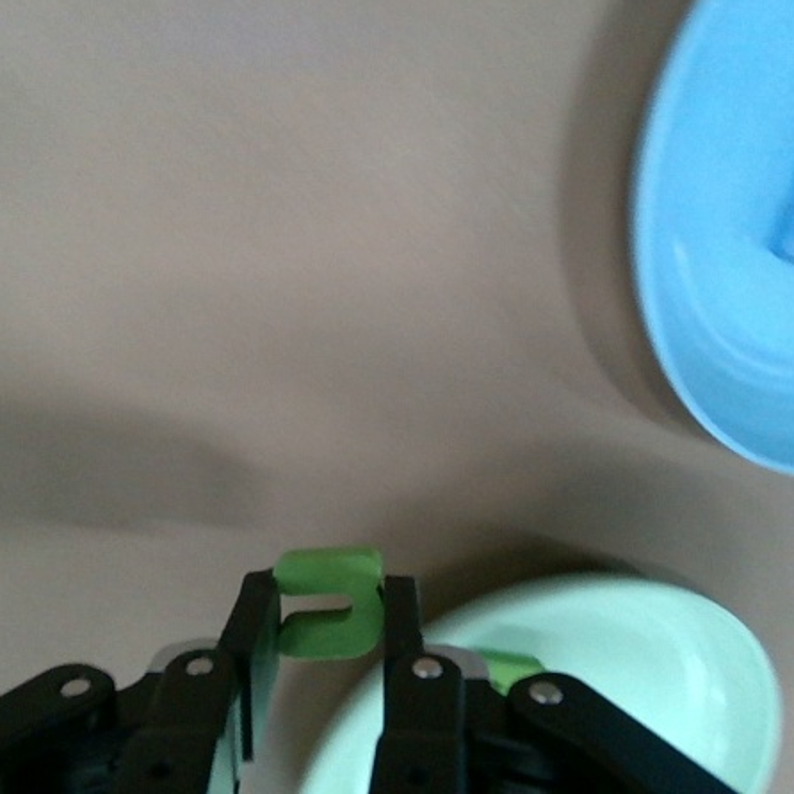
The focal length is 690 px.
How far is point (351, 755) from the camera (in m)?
0.241
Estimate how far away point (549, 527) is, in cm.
24.7
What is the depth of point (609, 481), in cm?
24.6
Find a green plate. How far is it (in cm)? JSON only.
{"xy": [636, 670], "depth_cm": 27.2}
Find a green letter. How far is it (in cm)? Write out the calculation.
Position in the image: (328, 572)
Edges: (328, 549), (328, 659)
Apparent span = 659 - 549 = 110 px
Actual span ≈ 2.6 cm
Distance = focal length · actual span / apparent span = 690 · 2.6 / 110 = 16.3 cm
